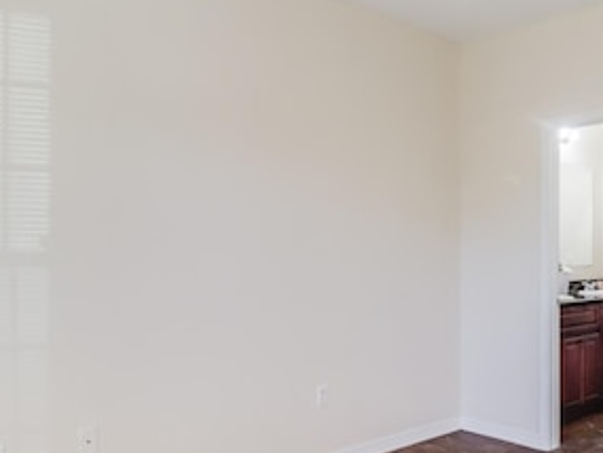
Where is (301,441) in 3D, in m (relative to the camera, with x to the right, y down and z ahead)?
(0.02, 1.24, 3.45)

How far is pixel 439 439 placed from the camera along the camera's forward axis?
4004 millimetres

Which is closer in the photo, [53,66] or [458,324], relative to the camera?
[53,66]

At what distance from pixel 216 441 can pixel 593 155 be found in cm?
464

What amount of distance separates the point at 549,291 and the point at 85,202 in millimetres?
2735

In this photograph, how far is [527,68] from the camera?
3920 millimetres

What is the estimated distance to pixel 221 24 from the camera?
131 inches

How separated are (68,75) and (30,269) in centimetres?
85

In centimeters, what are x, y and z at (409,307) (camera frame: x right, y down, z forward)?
(74, 55, 399)

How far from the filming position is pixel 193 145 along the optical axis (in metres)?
3.19

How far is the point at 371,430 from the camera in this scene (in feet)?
12.3

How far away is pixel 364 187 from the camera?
3825 mm

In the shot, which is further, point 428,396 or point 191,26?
point 428,396

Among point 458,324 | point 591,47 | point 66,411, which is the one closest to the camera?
point 66,411

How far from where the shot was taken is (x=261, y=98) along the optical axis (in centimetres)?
343

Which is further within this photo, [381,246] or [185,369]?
[381,246]

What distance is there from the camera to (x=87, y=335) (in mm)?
2858

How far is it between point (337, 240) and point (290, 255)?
1.15ft

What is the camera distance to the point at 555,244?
12.5 feet

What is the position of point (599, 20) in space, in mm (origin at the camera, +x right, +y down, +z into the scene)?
(1810, -1250, 3495)

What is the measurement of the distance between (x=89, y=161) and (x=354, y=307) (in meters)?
1.67

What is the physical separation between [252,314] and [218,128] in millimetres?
983

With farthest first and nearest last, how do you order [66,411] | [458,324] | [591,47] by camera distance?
[458,324], [591,47], [66,411]
